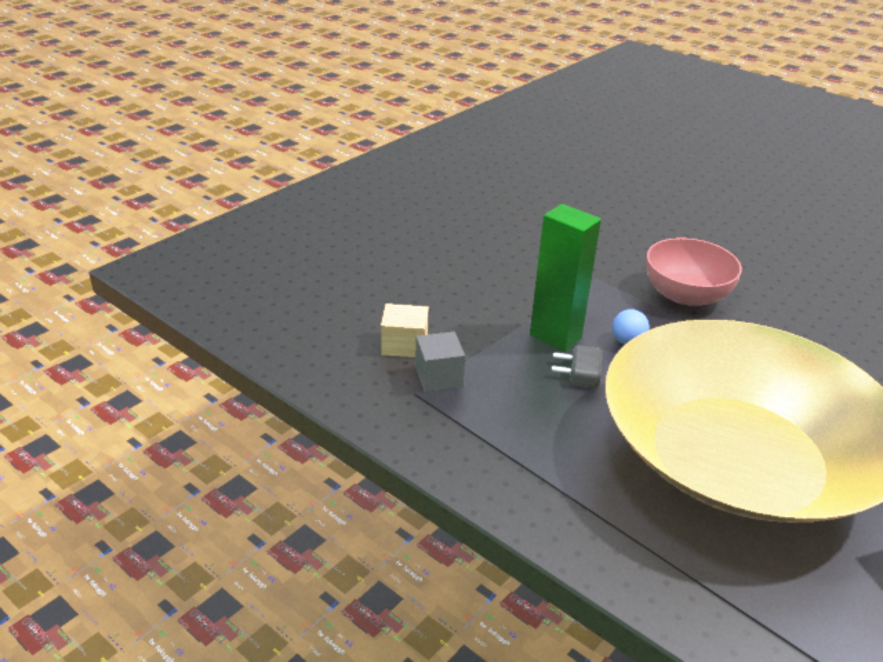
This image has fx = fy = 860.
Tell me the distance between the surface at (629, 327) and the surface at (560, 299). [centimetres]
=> 7 cm
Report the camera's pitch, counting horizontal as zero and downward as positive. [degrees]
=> 36 degrees
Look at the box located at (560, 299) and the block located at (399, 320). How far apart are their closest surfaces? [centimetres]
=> 9 cm
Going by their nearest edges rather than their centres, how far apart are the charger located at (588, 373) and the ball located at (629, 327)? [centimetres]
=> 3 cm
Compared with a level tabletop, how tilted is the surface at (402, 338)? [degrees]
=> 90 degrees
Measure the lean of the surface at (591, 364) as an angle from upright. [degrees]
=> 88 degrees
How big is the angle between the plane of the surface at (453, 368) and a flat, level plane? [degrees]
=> 90 degrees
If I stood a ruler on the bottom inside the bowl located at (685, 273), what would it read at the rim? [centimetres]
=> 3 cm
